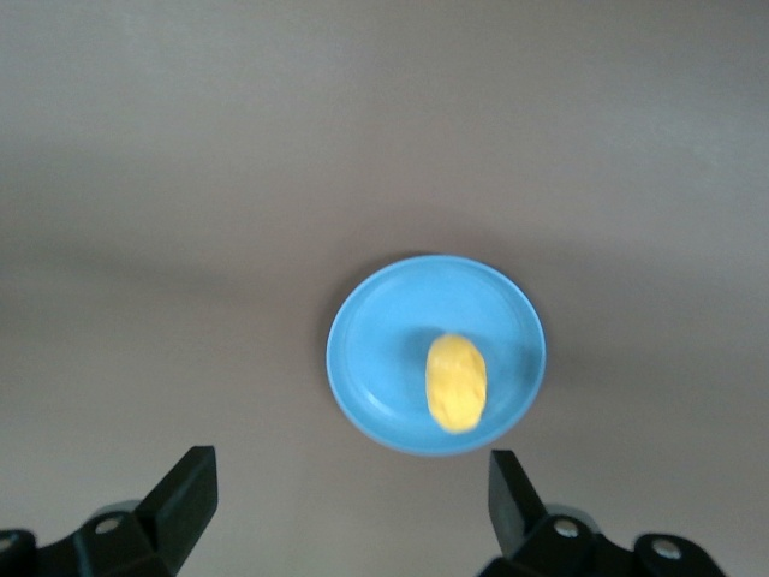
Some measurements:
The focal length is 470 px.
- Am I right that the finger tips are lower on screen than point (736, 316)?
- Yes.
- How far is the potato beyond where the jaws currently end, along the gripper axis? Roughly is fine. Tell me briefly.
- Looks like 22 centimeters.
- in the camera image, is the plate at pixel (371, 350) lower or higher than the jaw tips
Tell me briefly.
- The plate at pixel (371, 350) is higher in the camera image.
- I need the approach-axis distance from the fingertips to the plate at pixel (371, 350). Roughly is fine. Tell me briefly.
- About 27 centimeters.
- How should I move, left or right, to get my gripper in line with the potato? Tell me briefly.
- Hmm, right.
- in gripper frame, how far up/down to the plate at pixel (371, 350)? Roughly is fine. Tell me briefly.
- It's 3 centimeters down.
